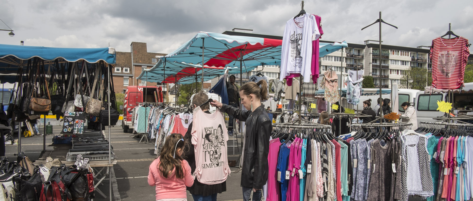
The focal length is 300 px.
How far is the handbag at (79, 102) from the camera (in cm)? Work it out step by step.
Edge pixels: (74, 98), (87, 101)
True span ≈ 24.0 cm
Span in pixels = √((87 - 74)² + (101 - 98)²) = 13 px
Depth = focal length · true span / span in pixels = 300 · 24.0 / 13 = 553.8 cm
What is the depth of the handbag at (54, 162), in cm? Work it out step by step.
Edge pixels: (45, 163), (62, 163)
True span ≈ 25.0 cm
Span in pixels = 62 - 45 = 17 px
Depth = focal length · true span / span in pixels = 300 · 25.0 / 17 = 441.2 cm
